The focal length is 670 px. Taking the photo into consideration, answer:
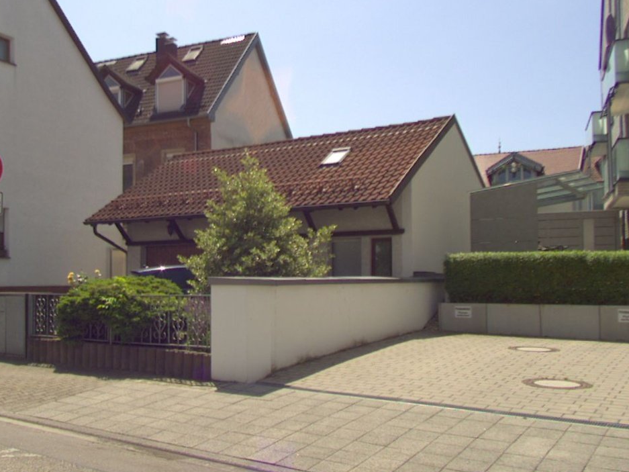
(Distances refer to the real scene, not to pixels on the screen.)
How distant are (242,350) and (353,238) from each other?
8.19 metres

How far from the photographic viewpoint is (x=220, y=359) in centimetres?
884

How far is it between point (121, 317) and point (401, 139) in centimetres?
1027

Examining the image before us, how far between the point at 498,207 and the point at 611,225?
8.87 metres

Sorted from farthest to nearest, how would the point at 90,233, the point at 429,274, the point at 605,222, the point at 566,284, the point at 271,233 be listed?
the point at 605,222, the point at 90,233, the point at 429,274, the point at 566,284, the point at 271,233

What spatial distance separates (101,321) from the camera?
10.1 meters

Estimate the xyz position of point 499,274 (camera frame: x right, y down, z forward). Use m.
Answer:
(3.63, 0.76, 14.42)

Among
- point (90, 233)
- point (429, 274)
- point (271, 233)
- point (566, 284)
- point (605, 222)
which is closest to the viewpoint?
point (271, 233)

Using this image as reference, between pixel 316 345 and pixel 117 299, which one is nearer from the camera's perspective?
pixel 117 299

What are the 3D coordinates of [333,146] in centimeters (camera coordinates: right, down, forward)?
(46, -238, 1874)

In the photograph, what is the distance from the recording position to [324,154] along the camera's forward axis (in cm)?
1832

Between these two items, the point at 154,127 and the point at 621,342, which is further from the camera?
the point at 154,127

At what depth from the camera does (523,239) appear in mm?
16305

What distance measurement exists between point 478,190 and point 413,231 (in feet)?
6.92

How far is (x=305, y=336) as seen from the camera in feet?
33.7

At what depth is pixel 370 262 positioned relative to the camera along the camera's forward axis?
16.2 meters

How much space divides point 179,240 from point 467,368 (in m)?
10.8

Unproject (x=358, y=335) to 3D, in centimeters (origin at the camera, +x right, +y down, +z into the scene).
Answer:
(73, 168, 1193)

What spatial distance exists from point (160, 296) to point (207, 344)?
1.13 metres

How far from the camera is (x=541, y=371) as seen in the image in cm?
940

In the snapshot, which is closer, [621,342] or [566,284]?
[621,342]

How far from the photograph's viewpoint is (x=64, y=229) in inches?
809

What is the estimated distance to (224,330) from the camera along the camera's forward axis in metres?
8.85
